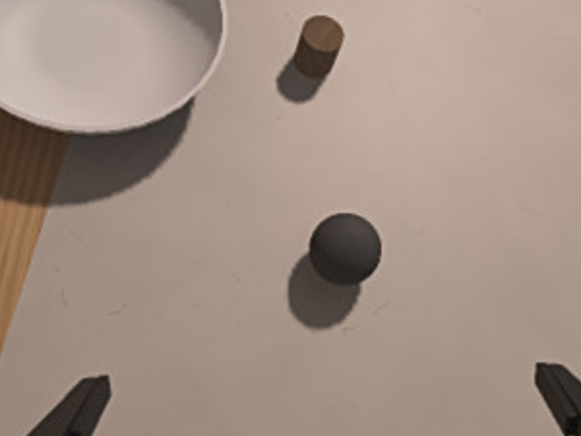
Aligning the TCP with the bowl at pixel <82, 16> requires a shift to the left.
The gap between the jaw tips and the ball is about 0.236 m.
The axial distance from the jaws to the bowl is 0.335 m.
Measured from the fingertips, the cylinder is 0.329 m away.
Measured at the fingertips, my distance to the spot at pixel <136, 342> is 0.255 m.
